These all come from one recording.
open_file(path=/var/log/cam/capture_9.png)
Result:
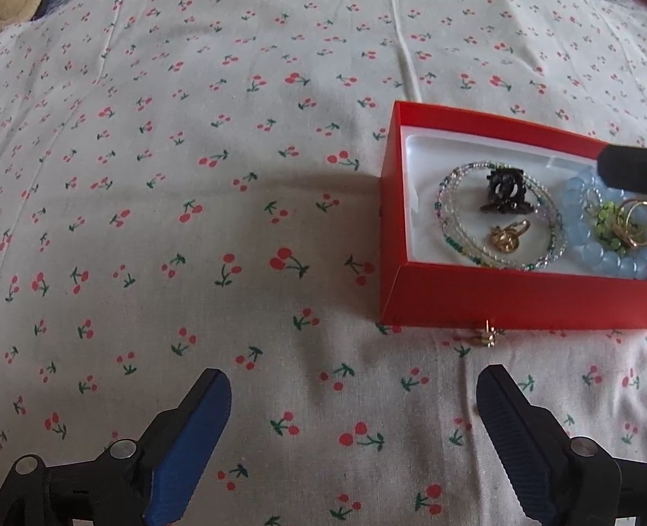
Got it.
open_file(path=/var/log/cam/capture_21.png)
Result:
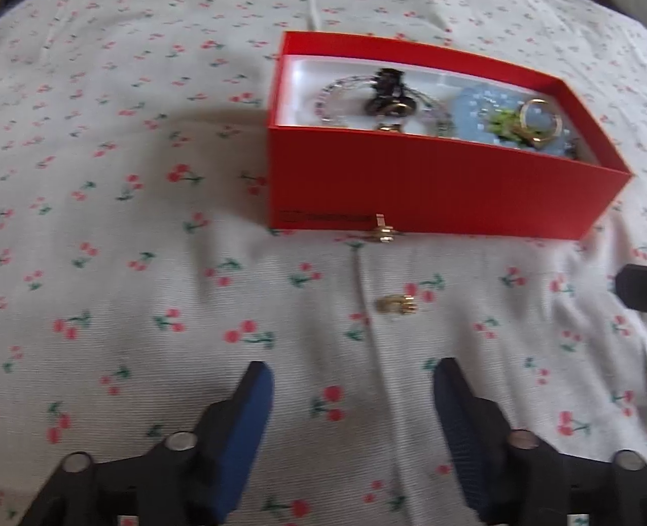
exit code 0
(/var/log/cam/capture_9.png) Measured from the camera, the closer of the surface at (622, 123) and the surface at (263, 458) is the surface at (263, 458).
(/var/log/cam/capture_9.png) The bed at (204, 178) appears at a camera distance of 21.2 centimeters.
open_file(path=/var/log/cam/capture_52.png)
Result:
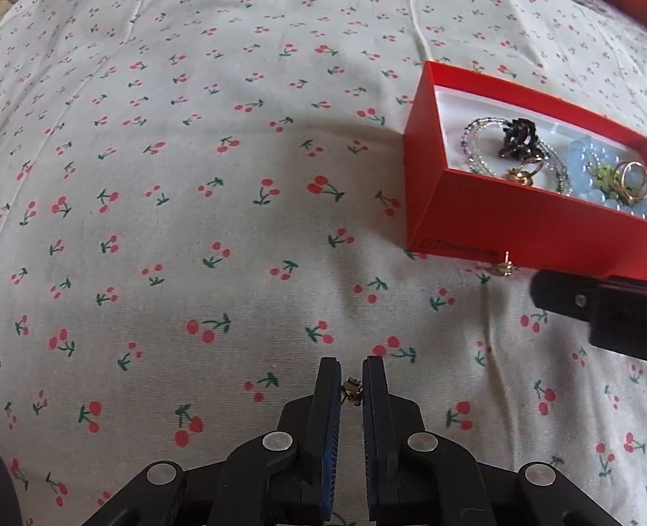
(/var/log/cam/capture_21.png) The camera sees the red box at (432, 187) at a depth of 15.1 centimeters.
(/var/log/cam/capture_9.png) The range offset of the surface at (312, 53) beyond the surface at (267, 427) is 12.3 centimeters.
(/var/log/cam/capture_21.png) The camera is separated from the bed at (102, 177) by 17.6 centimeters.
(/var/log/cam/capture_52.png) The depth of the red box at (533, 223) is 15.2 centimeters.
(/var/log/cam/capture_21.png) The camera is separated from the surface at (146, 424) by 11.9 centimeters.
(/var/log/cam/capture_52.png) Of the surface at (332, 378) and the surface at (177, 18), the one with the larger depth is the surface at (177, 18).
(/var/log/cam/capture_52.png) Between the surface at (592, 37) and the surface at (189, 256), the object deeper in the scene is the surface at (592, 37).
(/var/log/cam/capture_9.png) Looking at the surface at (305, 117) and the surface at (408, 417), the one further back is the surface at (305, 117).
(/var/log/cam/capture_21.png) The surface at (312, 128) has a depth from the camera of 12.7 centimeters.
